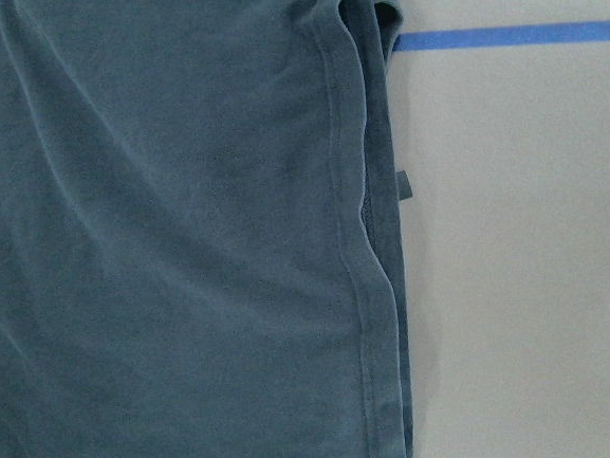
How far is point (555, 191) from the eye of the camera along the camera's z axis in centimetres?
25.4

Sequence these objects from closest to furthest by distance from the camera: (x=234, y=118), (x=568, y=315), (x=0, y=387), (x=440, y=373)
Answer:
1. (x=568, y=315)
2. (x=440, y=373)
3. (x=234, y=118)
4. (x=0, y=387)

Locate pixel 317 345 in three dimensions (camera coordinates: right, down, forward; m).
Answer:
(0.008, 0.069, 0.289)

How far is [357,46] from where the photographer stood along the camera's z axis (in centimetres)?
27.2

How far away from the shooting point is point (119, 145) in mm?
329

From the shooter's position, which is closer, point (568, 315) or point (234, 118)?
point (568, 315)

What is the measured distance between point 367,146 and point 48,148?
22.9cm

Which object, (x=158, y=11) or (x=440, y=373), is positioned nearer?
(x=440, y=373)

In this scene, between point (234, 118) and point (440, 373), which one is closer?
point (440, 373)

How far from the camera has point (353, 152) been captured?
280mm

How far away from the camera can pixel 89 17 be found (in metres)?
0.329

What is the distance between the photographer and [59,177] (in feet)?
1.133

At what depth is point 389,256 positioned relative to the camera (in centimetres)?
27.7

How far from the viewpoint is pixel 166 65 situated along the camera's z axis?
314 mm

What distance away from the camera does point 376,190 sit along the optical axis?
10.90 inches

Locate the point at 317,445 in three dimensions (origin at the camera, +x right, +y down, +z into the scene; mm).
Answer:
(8, 132, 297)

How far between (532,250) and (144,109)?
0.807 ft

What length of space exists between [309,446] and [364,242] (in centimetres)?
13.1

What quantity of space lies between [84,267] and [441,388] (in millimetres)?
250

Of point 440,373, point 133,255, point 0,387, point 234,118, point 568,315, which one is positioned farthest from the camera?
point 0,387

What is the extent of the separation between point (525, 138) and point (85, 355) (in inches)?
12.44

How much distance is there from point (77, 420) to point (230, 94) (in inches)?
9.91

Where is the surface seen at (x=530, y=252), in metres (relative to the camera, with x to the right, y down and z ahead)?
(0.119, 0.012, 0.259)
